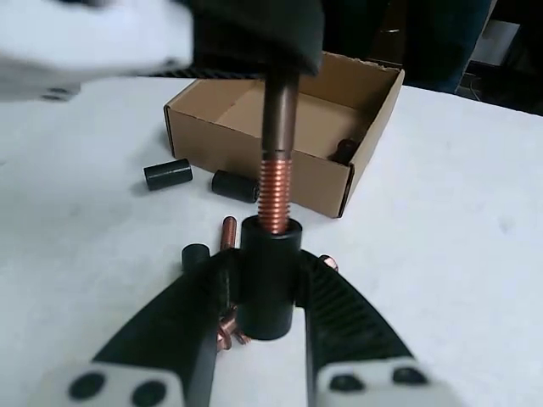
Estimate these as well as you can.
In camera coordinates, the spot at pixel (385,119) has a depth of 381 millimeters.
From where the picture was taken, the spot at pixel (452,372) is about 220 millimeters away.
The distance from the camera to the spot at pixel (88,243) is 261 millimeters.
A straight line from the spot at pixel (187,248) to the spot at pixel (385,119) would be 239 millimeters long.
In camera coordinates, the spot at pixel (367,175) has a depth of 348 millimeters.
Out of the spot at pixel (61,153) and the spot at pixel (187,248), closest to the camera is the spot at pixel (187,248).
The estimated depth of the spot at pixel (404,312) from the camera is 245 millimeters.
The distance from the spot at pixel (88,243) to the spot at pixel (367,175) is 233 millimeters.
